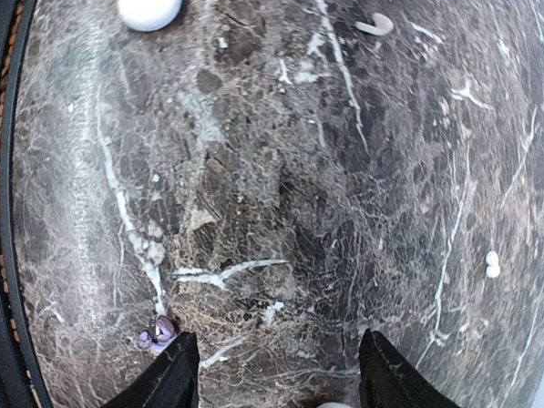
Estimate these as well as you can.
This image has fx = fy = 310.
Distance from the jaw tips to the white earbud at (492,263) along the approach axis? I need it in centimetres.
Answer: 14.3 centimetres
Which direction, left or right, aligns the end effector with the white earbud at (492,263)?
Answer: Right
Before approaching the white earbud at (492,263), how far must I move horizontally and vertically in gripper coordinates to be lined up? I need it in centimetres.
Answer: Right: 21.7 centimetres, then down: 9.3 centimetres
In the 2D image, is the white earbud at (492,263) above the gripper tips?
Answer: Yes
